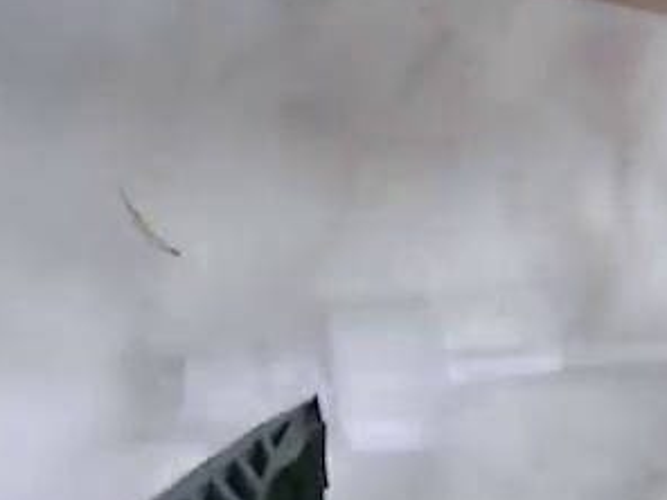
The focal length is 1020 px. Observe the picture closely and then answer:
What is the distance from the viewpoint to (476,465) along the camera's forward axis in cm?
17.9

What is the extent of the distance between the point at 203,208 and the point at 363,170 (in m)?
0.027

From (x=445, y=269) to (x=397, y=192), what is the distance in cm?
1.6

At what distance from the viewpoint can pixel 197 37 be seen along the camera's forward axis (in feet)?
0.528

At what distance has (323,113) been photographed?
0.167 meters

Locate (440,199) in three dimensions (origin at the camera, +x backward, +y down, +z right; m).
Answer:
(-0.172, -0.009, 0.018)

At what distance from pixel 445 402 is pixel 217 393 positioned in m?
0.039

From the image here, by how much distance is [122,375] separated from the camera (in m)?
0.171

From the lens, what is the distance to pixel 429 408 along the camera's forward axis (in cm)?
17.5

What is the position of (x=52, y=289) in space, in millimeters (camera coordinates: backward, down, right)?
(-166, 6, -45)

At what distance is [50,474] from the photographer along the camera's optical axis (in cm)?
17.2

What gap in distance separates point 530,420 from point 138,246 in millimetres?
74

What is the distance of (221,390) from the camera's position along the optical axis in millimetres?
173

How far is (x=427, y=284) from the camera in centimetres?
17.3

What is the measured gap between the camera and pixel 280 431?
12.2 centimetres

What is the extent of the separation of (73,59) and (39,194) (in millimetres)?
22

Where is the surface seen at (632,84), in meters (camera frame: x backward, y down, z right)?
(-0.171, -0.028, 0.051)

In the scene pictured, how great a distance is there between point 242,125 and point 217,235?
0.018m
